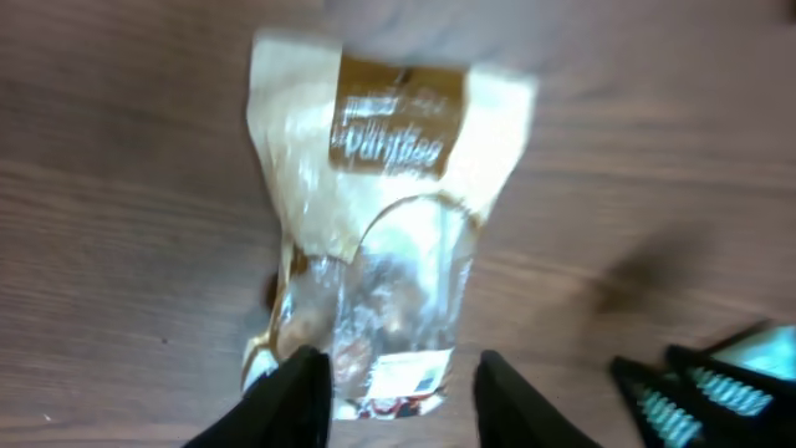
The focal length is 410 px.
Question: Along the approach direction, how far is the white label at 407,373 past the fingertips?
Answer: Still 11 centimetres.

Question: depth from camera for the packet at 391,142
Answer: Estimated at 21 centimetres.

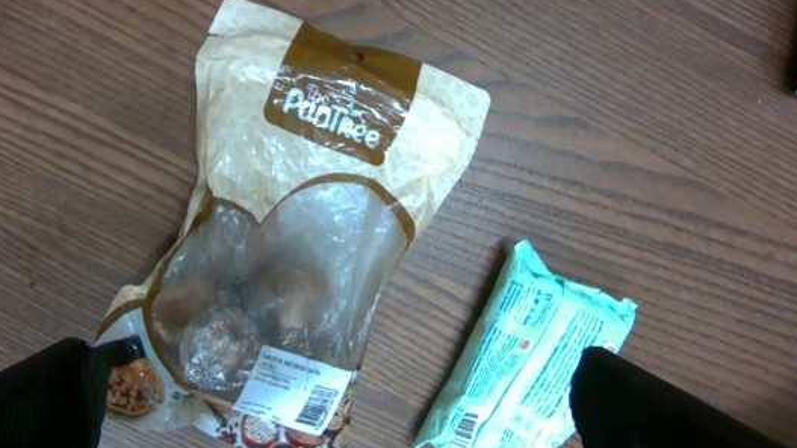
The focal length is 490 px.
Question: Along the approach direction, how far is the snack bag at 341,126 past the fingertips?
Answer: Still 17 centimetres.

Question: depth from camera for the teal packet at 499,423
Answer: Estimated at 26 centimetres.

